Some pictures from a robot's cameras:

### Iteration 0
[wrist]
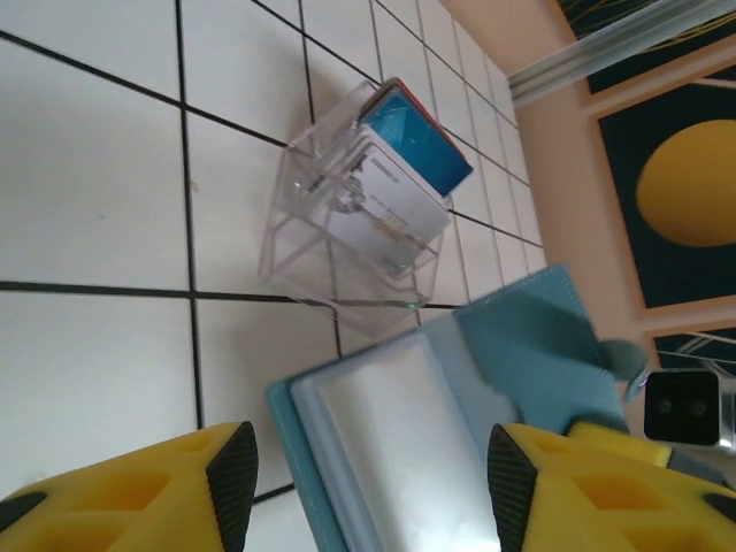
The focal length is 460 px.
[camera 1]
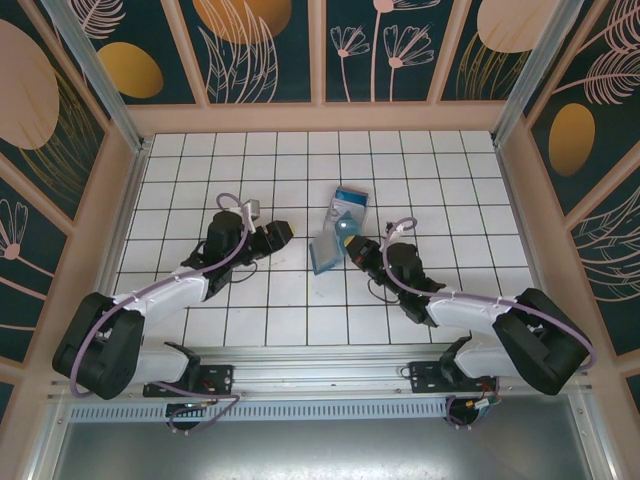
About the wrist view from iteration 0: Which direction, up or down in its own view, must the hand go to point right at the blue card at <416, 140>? up

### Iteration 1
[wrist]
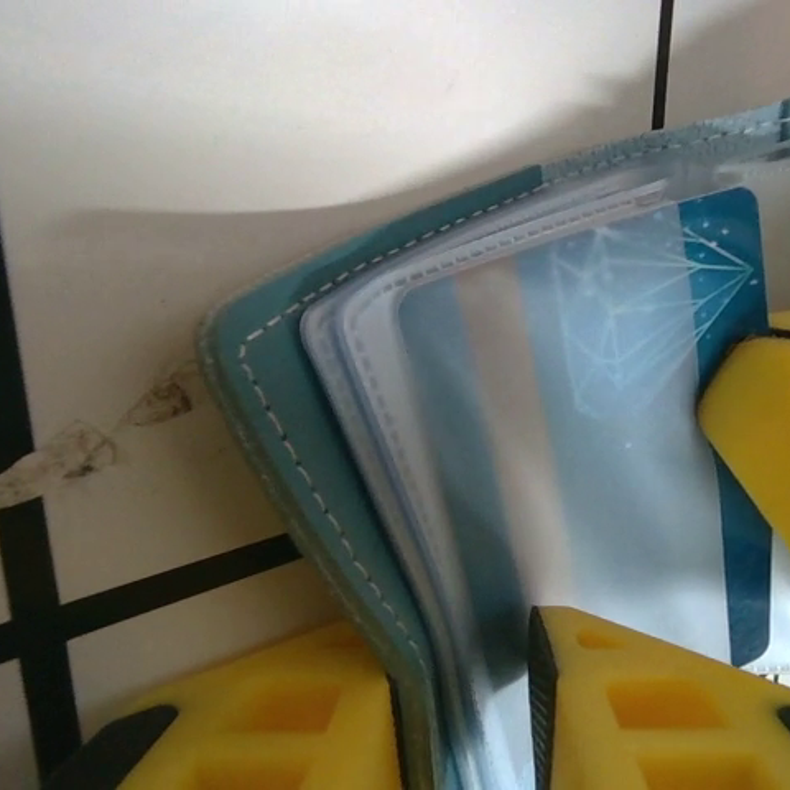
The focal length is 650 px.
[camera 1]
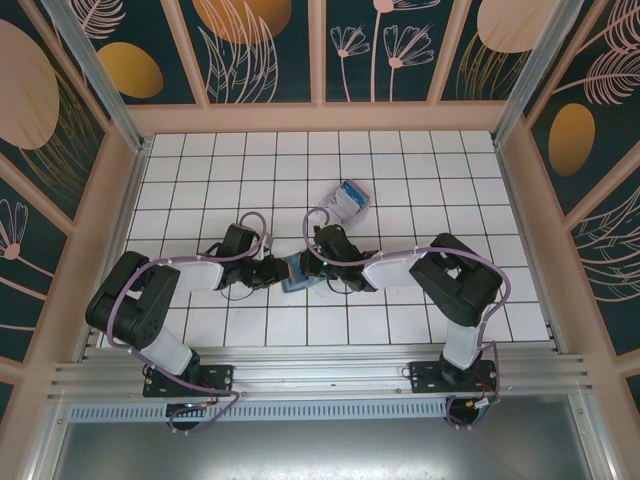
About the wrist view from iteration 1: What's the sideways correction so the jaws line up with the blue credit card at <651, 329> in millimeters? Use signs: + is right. 25
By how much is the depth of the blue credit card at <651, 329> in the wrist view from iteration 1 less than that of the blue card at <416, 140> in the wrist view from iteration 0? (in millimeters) 183
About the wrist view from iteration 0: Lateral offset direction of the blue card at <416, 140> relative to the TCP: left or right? right
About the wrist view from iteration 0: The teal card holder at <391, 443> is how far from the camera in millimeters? 180
